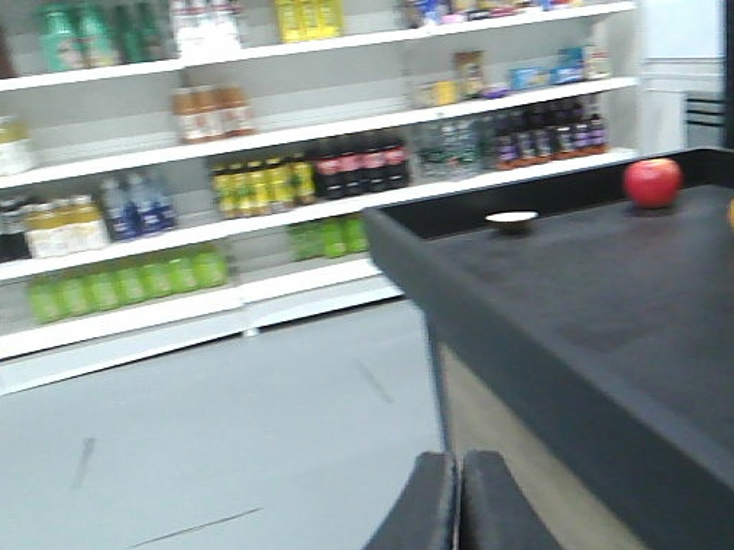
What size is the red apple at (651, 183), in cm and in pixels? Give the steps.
Real span: about 9.9 cm
Edge pixels: (624, 183), (681, 183)
Apparent span = 681 - 624 = 57 px
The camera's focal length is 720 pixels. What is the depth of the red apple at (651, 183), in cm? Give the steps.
Depth = focal length * real span / apparent span = 720 * 9.9 / 57 = 125.1 cm
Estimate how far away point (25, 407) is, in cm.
249.8
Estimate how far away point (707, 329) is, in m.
0.823
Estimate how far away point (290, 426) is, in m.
2.156
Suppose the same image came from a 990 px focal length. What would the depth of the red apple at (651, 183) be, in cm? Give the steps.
Depth = focal length * real span / apparent span = 990 * 9.9 / 57 = 171.9 cm
